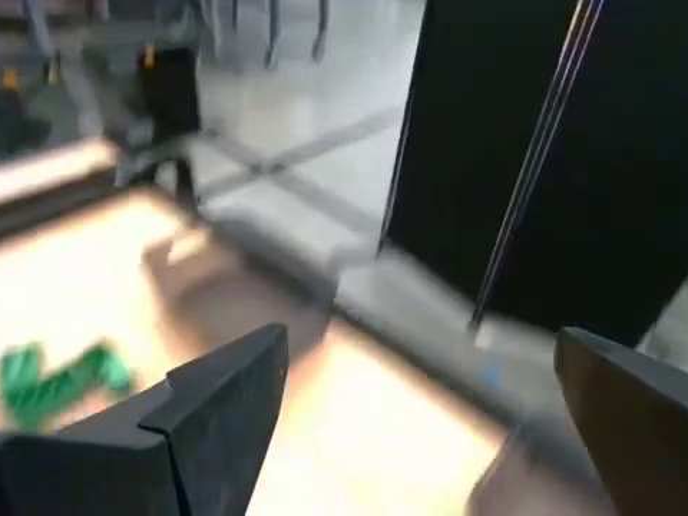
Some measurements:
> How far from the camera would you say the point at [184, 338] is?
approx. 533 mm
> What's the depth of the point at [576, 267] in this frame?
approx. 1440 mm
> How far is the point at [639, 324] from the point at [442, 340]?
approx. 657 mm
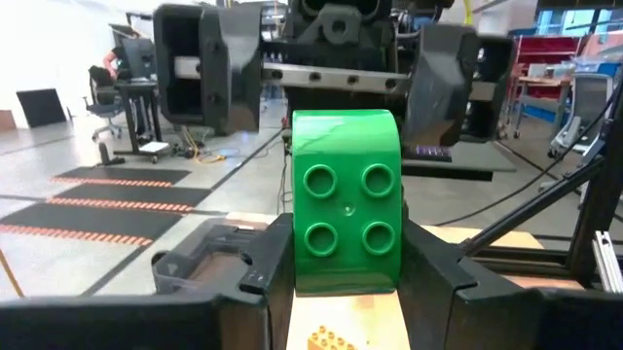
> How far from the camera would you say the point at [362, 45] is?
approx. 178 mm
> What's the depth of the point at [187, 262] in this frame?
approx. 596 mm
> How far is the point at [269, 157] from the point at [219, 62]?
approx. 4207 mm
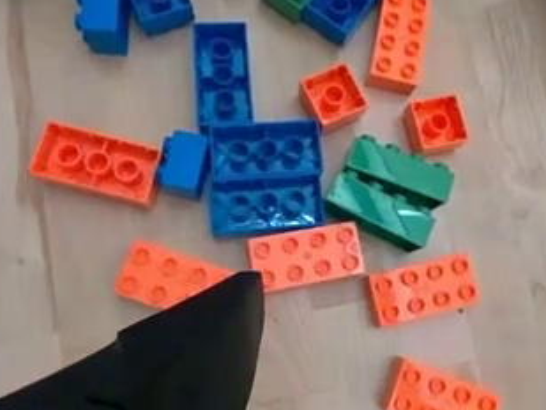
> How far from the camera would you say the point at [27, 186] is?
approx. 349 mm
> What's the depth of the point at [515, 117] in this frame?
approx. 365 mm
> How far is the point at [483, 407] from the point at [504, 122]?
approx. 183 mm
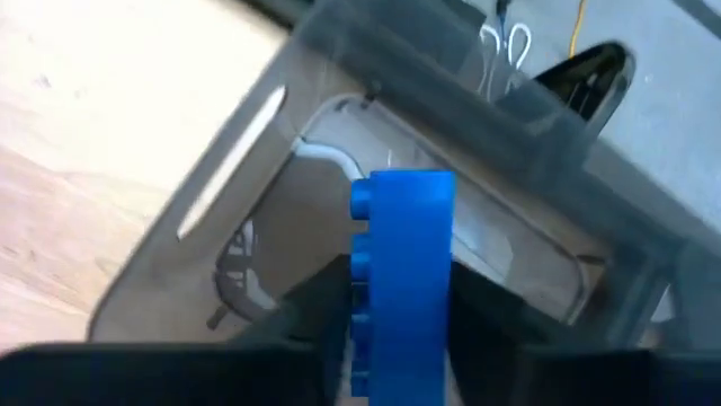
> How far from the camera would you say the point at [471, 373] is?
approx. 81 mm
> What's the depth of the point at [628, 311] in this frame?
approx. 189 mm
> How far is the point at [6, 202] from the point at [660, 342]?
approx. 313 mm
